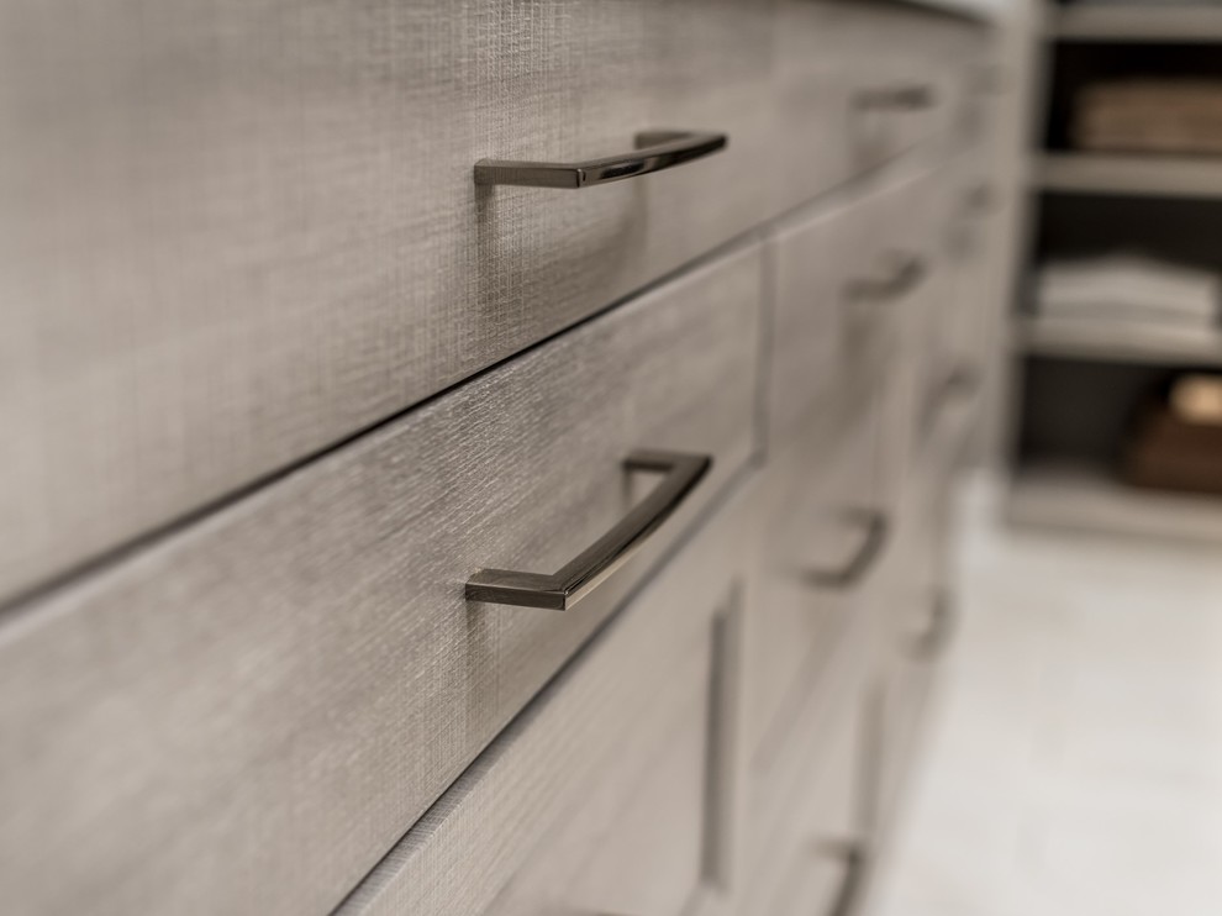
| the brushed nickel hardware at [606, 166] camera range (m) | 0.675 |
